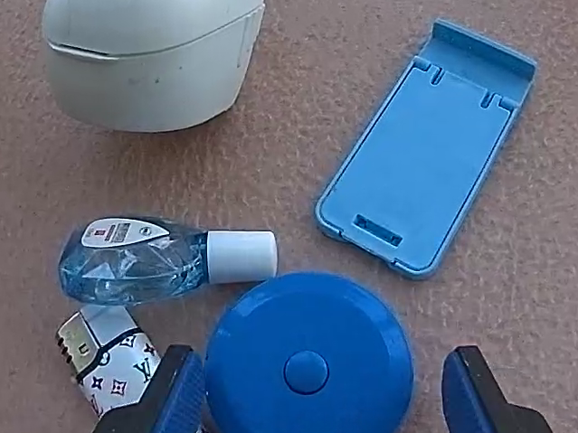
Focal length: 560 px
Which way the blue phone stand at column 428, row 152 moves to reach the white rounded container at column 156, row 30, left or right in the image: left.
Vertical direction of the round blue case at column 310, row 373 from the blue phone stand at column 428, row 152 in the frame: down
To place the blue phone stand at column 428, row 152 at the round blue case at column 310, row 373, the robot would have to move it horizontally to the left in the image.
